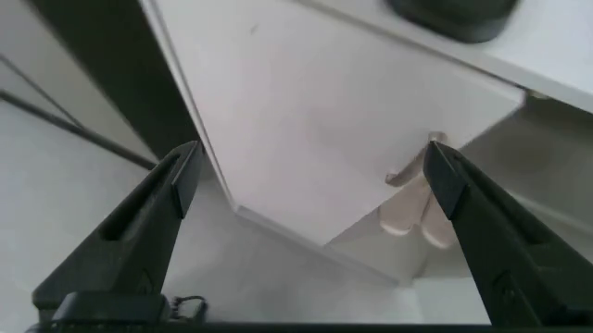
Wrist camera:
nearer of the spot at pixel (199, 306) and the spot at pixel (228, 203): spot at pixel (199, 306)
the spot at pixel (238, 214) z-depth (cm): 86.2
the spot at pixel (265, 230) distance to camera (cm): 85.2
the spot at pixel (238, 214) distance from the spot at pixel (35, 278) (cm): 52.0
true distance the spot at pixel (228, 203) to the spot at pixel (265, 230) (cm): 13.1
